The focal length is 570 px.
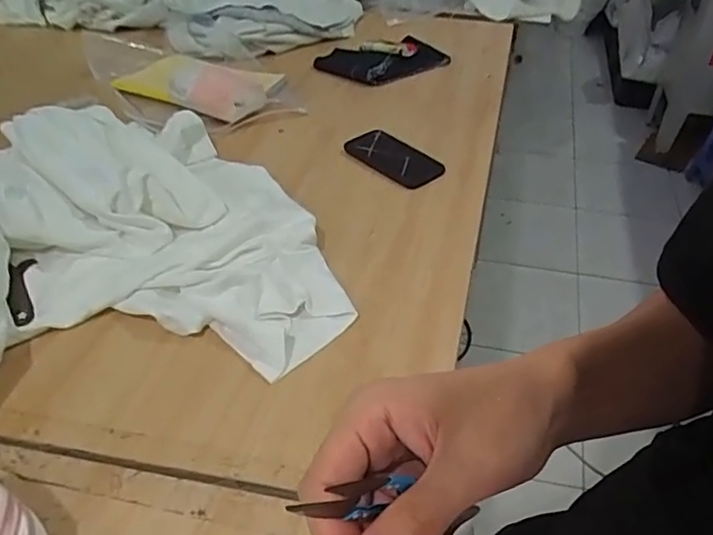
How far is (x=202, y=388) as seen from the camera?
1.837 ft

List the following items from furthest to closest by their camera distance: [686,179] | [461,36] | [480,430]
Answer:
1. [686,179]
2. [461,36]
3. [480,430]

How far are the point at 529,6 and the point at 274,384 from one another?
1.27m

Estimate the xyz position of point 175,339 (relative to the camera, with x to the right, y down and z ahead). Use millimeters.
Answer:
(-184, 76, 607)

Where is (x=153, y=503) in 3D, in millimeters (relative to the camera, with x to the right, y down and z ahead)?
(-164, 193, 474)

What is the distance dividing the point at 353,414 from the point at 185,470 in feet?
0.98

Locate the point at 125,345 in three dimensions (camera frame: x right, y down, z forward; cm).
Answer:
(-23.3, 8.1, 60.8)

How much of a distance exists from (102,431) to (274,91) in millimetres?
686

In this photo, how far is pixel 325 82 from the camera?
3.562 feet

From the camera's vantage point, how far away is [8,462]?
1.682 ft

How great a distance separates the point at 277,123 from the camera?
0.98 metres

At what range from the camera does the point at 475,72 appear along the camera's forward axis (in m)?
1.12

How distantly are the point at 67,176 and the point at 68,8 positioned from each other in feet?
2.84

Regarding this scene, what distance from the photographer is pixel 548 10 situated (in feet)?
4.74

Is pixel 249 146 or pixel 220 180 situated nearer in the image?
pixel 220 180

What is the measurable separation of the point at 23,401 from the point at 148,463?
0.15m

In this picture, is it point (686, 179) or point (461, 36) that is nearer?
point (461, 36)

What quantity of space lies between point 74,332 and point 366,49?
2.700ft

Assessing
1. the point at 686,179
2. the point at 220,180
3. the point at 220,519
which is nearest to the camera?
the point at 220,519

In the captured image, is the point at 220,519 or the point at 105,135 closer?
the point at 220,519

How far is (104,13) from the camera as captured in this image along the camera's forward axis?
1345 millimetres

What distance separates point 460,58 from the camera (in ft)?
3.82

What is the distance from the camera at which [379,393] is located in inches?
10.20
